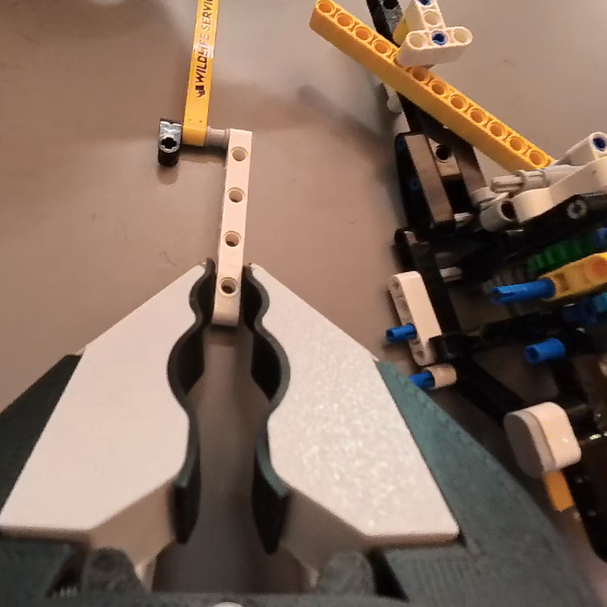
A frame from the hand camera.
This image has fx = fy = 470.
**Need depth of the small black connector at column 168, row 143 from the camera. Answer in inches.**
6.3 in.

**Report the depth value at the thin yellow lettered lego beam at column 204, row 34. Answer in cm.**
17.4 cm or so.

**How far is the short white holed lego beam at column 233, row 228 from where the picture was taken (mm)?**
Maybe 153 mm.

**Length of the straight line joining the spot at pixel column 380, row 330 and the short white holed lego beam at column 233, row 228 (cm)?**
The distance is about 6.1 cm.

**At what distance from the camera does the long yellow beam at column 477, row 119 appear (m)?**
Its depth is about 0.175 m.

